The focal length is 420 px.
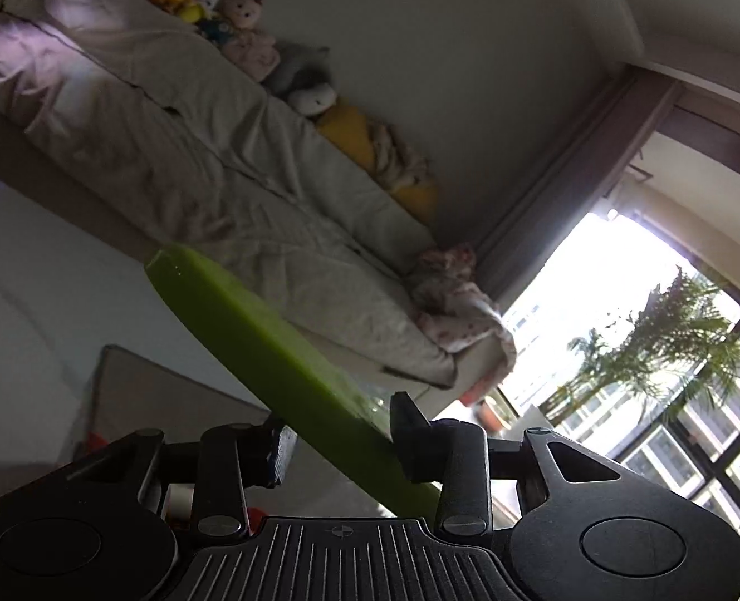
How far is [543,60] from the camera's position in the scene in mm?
1894

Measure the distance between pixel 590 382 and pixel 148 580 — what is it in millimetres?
3113

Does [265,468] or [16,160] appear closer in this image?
[265,468]

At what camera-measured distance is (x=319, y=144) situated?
160.3cm

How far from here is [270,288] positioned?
1129 mm

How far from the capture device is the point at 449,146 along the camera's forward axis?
2002mm

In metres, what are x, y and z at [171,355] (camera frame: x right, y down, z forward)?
(-0.261, 0.072, 0.502)

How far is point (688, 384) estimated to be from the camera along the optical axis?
7.256 ft

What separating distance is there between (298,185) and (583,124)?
5.521ft

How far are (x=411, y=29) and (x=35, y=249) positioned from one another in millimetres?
1819

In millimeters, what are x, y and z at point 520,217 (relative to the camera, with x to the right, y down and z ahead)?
(790, -431, 2052)

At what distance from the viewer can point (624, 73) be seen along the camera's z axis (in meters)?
1.924

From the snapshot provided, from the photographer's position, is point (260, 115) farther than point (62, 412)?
Yes

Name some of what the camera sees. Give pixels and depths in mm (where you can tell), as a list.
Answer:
- clear container [162, 398]
- green lid [278, 375]: 109 mm
- palm [674, 338]: 2226 mm
- grey cover [207, 159]

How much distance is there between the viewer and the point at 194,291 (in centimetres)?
10.6

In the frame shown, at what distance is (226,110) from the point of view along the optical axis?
1.378 metres

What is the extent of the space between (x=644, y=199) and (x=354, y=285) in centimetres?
323.7

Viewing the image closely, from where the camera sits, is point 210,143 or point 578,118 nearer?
point 210,143
